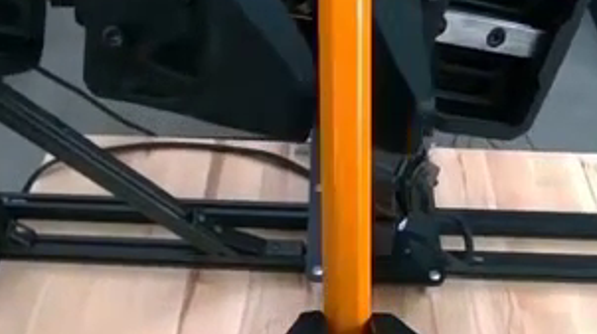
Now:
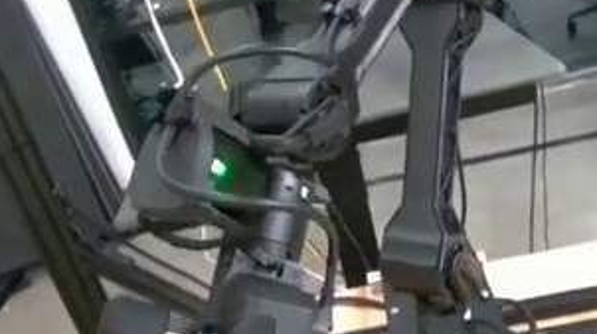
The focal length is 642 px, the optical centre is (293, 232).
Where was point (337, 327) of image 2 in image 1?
[248, 192]
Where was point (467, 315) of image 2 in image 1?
[403, 224]
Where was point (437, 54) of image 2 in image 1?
out of view
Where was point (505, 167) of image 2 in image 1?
out of view
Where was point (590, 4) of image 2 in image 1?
out of view
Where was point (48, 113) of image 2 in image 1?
out of view
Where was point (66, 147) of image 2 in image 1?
out of view
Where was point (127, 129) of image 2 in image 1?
out of view
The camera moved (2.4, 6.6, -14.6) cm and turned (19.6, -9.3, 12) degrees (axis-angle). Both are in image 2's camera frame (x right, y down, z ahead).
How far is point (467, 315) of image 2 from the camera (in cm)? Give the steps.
In image 1: (403, 224)
Lens distortion: small
With the camera's turn undone = (403, 224) rotated by (-19.6, 9.3, -12) degrees = (543, 418)
Disparity in y = 418 - 315 = 103 px
Pixels from centre = 418 - 232 = 186 px
Depth = (focal length * move down - pixels from centre * move ahead) / disparity = (642 * 6.6 - 186 * (-14.6)) / 103 = (4237.2 - (-2715.6)) / 103 = 6952.8 / 103 = 67.5 cm
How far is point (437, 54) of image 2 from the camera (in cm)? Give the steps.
In image 1: out of view, so can't triangulate
Depth ≈ 59.4 cm
